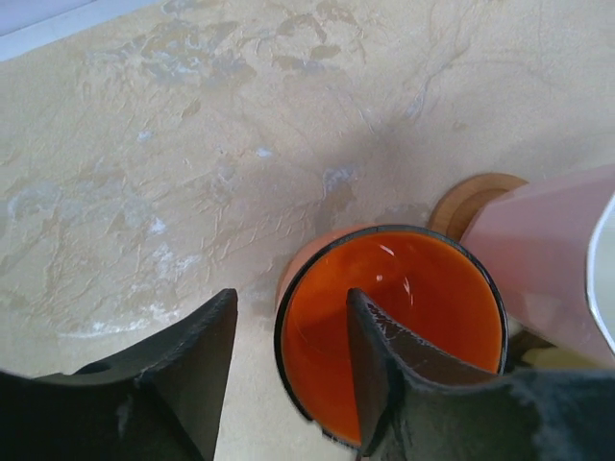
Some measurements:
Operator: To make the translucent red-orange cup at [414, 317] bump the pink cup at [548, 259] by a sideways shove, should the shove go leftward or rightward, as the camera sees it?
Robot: rightward
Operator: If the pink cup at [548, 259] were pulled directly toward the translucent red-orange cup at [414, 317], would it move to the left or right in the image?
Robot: left
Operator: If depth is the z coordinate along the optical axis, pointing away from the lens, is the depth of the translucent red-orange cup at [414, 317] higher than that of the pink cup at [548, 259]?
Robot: yes
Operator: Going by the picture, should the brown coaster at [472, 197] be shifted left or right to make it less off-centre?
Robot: left
